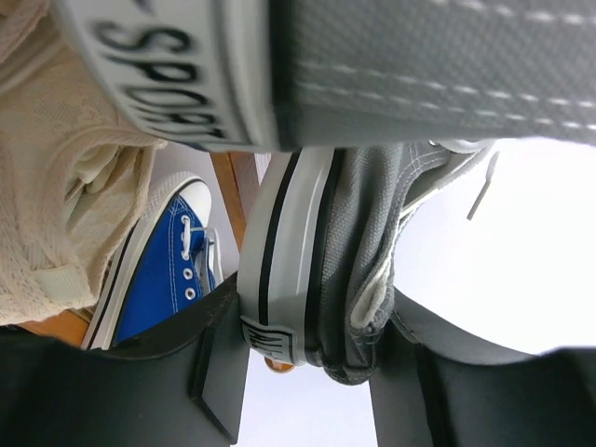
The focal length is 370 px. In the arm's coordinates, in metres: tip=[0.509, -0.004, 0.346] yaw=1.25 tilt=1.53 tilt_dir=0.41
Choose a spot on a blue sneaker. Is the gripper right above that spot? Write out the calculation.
Blue sneaker: at (164, 267)
Spot straight below the gripper: (94, 259)
Gap right in the image: about -0.043 m, ignoring height (the point only appears right of the landing spot because of the viewpoint)
Gap up in the image: about -0.142 m
Image right, in the arm's axes = (cos(yaw), sin(yaw)) = (cos(1.25), sin(1.25)) = (0.315, 0.949)
Image up, in the arm's axes = (-sin(yaw), cos(yaw)) = (-0.949, 0.315)
Move = gap right * image right + gap up * image up = -0.043 * (0.315, 0.949) + (-0.142) * (-0.949, 0.315) = (0.121, -0.086) m
New position = tip + move = (0.509, -0.004) + (0.121, -0.086) = (0.630, -0.090) m
Distance to move = sqrt(0.121^2 + (-0.086)^2) = 0.148 m
Lined up (within 0.02 m)? 0.148 >= 0.02, so no
